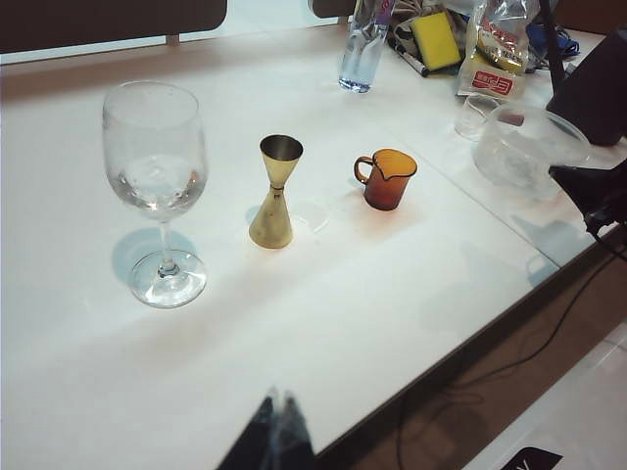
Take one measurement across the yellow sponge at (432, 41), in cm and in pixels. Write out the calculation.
Actual span ≈ 7.2 cm
Endpoints: (418, 47), (452, 35)
Span in the image = √((452 − 418)² + (47 − 35)²) = 36 px
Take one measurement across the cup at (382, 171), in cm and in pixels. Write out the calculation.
Actual span ≈ 7.7 cm
Endpoints: (366, 201), (394, 150)
Span in the image = √((394 − 366)² + (201 − 150)²) = 58 px
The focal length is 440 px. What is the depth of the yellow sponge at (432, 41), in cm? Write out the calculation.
Depth = focal length × actual span ÷ span in the image = 440 × 7.2 ÷ 36 = 88.0 cm
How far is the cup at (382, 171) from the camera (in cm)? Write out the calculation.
Depth = focal length × actual span ÷ span in the image = 440 × 7.7 ÷ 58 = 58.4 cm
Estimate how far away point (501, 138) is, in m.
0.659
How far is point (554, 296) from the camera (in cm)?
148.0
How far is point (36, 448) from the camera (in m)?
0.334
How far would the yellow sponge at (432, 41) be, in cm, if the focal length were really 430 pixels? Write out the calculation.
Depth = focal length × actual span ÷ span in the image = 430 × 7.2 ÷ 36 = 86.0 cm
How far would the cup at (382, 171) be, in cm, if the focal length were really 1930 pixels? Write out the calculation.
Depth = focal length × actual span ÷ span in the image = 1930 × 7.7 ÷ 58 = 256.2 cm
